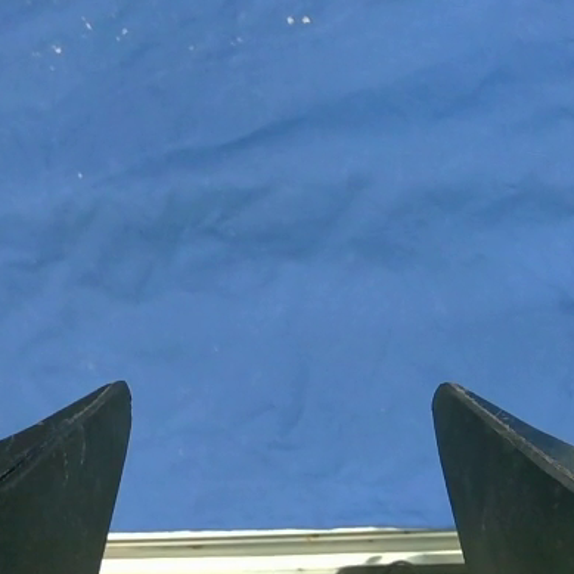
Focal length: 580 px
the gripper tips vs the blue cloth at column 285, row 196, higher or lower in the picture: lower
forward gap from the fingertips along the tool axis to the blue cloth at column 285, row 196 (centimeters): 18.4
